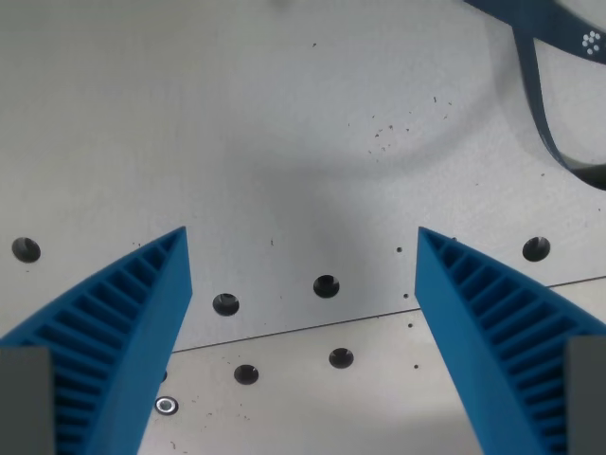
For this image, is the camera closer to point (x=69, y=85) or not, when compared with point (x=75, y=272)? yep
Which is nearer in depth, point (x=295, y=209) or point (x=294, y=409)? point (x=295, y=209)
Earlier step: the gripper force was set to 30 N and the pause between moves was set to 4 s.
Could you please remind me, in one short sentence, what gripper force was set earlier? The gripper force was set to 30 N.
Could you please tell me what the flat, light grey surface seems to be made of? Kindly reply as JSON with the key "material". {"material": "metal"}
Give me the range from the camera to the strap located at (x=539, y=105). about 34.4 cm
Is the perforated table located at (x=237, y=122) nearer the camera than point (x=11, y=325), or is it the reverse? the perforated table located at (x=237, y=122)
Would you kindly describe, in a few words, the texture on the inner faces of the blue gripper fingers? Parallel ridges or ribs
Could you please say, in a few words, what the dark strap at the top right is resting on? The grey tabletop
